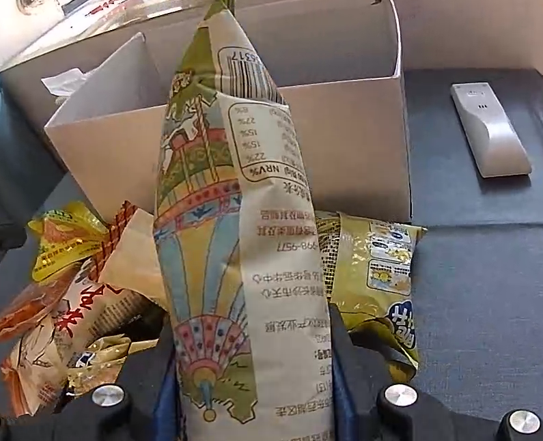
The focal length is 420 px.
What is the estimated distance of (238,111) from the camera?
0.348 ft

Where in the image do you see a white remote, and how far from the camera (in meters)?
(491, 133), 0.307 meters

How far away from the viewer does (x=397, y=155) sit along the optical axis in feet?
0.94

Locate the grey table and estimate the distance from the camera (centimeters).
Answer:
(518,297), 23.3 centimeters

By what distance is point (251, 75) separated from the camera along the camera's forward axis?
0.11m

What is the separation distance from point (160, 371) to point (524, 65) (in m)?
0.51

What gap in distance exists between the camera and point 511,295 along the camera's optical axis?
0.24 m

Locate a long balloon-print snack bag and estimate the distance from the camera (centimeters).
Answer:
[238,215], 10.0 centimeters

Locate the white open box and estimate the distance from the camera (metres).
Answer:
[361, 140], 0.281 metres

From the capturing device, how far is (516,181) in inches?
11.76

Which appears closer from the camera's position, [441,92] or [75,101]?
[75,101]

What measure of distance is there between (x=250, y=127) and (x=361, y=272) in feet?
0.44

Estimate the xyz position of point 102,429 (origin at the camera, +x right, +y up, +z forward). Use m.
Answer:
(-0.031, -0.040, 0.068)

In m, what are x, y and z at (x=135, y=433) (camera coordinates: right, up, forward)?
(-0.026, -0.042, 0.071)

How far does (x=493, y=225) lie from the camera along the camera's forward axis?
0.28m

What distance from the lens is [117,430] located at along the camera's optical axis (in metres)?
0.07

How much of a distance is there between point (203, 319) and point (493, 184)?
29.1cm

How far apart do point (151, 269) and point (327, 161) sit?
0.14m

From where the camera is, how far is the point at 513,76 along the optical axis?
1.350 feet

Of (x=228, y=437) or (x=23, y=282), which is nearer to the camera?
(x=228, y=437)

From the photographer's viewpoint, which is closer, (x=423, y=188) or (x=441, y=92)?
(x=423, y=188)
